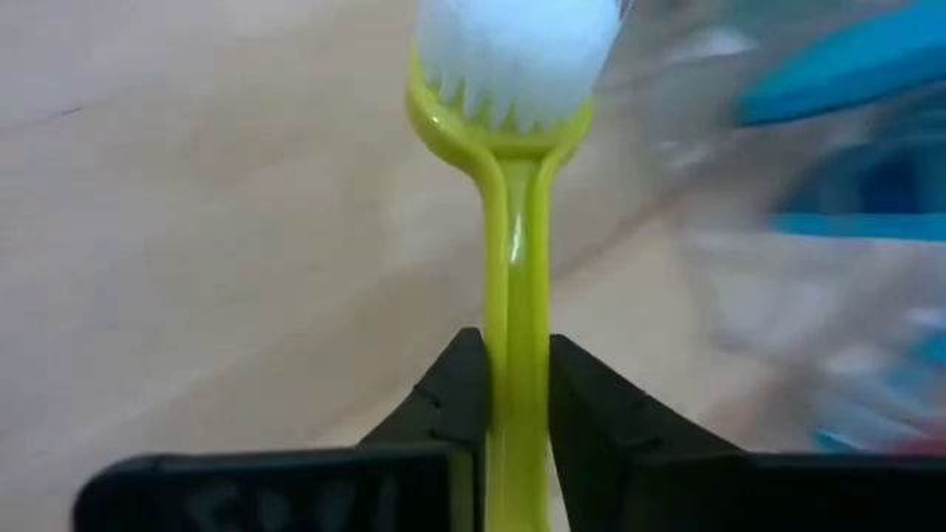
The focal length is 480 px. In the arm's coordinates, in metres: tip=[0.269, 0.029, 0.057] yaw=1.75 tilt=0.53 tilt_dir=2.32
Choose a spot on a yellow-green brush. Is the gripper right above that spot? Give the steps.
Yellow-green brush: pixel (512, 281)
Spot straight below the gripper: (434, 317)
Offset right in the picture ≈ -0.010 m, ignoring height (the point only appears right of the landing spot because of the viewpoint)
Offset up in the picture ≈ 0.018 m
Picture right, in the arm's axes = (cos(yaw), sin(yaw)) = (cos(1.75), sin(1.75)) = (-0.178, 0.984)
Picture up, in the arm's axes = (-sin(yaw), cos(yaw)) = (-0.984, -0.178)
Move = offset right × picture right + offset up × picture up = -0.010 × (-0.178, 0.984) + 0.018 × (-0.984, -0.178) = (-0.016, -0.013) m
New position = tip + move = (0.269, 0.029) + (-0.016, -0.013) = (0.253, 0.016) m
Length of the move = √((-0.016)² + (-0.013)²) = 0.021 m
Lined up (within 0.02 m)? 0.021 ≥ 0.02, so no
